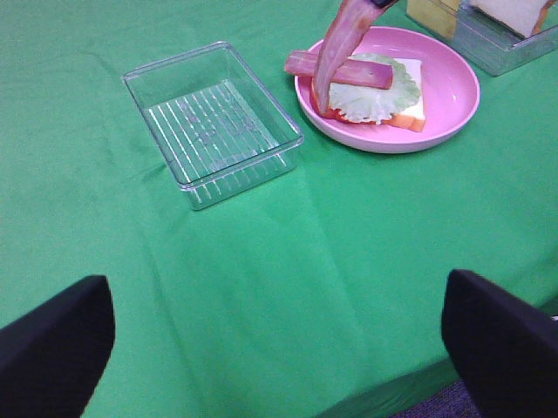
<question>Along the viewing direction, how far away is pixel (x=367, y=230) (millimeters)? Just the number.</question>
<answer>414</answer>
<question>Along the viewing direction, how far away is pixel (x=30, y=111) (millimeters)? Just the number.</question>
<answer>525</answer>
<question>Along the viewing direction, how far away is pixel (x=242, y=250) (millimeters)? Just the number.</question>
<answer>402</answer>
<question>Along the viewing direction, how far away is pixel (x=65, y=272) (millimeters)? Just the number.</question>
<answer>392</answer>
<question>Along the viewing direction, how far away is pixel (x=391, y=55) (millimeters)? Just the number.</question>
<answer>560</answer>
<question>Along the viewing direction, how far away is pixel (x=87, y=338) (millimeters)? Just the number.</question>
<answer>105</answer>
